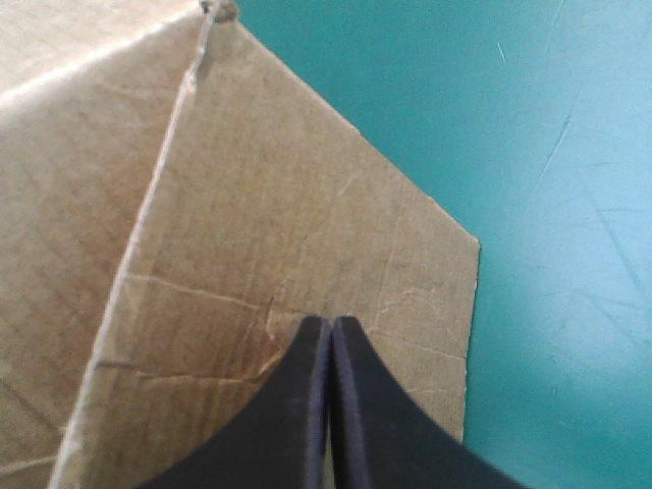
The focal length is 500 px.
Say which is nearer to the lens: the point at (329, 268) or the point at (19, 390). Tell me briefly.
The closer one is the point at (19, 390).

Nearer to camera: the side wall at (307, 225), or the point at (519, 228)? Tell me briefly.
The side wall at (307, 225), it seems.

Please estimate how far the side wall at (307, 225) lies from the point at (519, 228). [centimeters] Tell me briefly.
Best guess: 14.1 centimeters.

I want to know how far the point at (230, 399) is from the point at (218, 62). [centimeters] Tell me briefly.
Around 7.1 centimeters, point to point.

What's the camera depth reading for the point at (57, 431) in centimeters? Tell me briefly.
Looks like 8.3 centimeters.

